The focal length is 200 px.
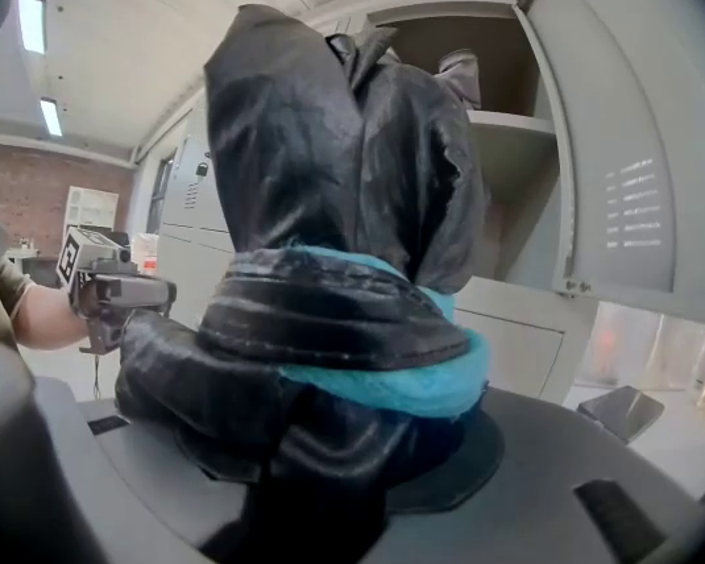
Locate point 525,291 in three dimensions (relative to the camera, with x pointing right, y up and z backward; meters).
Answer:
(0.147, -0.011, -0.140)

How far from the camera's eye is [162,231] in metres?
0.444

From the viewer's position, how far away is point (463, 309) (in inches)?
6.42

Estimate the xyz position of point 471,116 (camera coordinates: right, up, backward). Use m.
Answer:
(0.156, 0.209, -0.185)

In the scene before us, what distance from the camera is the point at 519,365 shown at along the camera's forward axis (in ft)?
0.468

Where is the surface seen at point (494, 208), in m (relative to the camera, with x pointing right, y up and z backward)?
(0.380, 0.187, -0.443)

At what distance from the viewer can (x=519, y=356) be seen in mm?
143

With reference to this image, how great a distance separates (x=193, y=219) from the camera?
0.350 metres

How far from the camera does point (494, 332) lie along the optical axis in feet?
0.499

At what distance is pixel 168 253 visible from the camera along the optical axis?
42.3 cm

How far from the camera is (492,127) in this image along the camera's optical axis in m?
0.183

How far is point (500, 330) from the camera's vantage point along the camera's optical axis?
150mm
